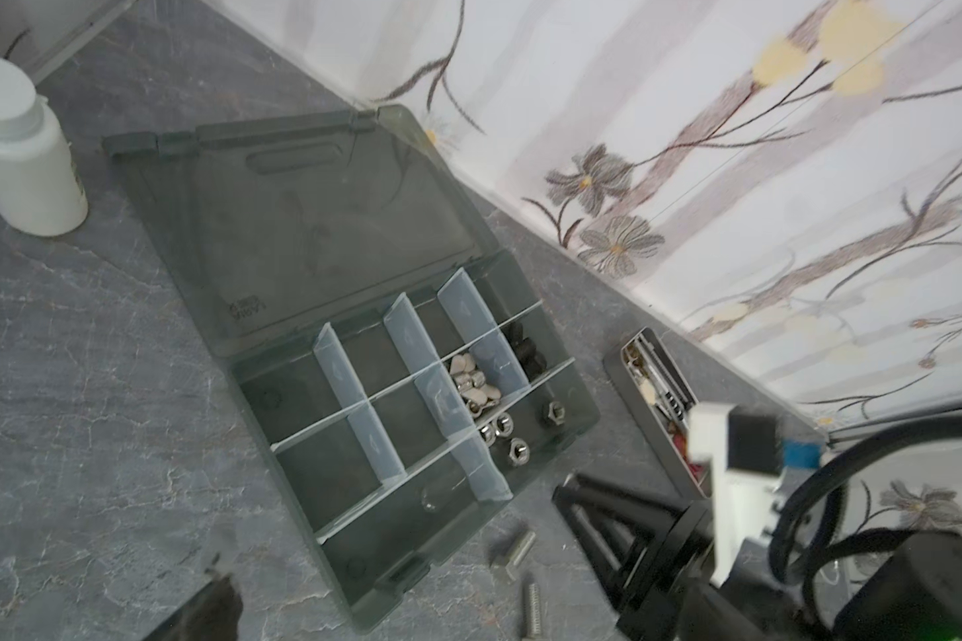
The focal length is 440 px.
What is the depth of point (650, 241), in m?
0.592
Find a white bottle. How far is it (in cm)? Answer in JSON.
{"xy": [1, 125], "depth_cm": 23.9}
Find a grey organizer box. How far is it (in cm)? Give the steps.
Position in the image: (345, 276)
Opposite edges: (232, 387), (499, 249)
Apparent size = sqrt((499 - 232)**2 + (387 - 249)**2) = 301 px
Physical size ~ 28.0 cm
Depth = focal length * physical size / apparent size = 440 * 28.0 / 301 = 40.9 cm
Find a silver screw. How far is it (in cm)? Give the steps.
Position in the image: (508, 562)
Opposite edges: (501, 575), (530, 529)
Apparent size = sqrt((530 - 501)**2 + (575 - 529)**2) = 54 px
Physical size ~ 5.1 cm
Depth = focal length * physical size / apparent size = 440 * 5.1 / 54 = 41.6 cm
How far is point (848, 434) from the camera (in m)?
0.808
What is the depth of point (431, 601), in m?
0.368
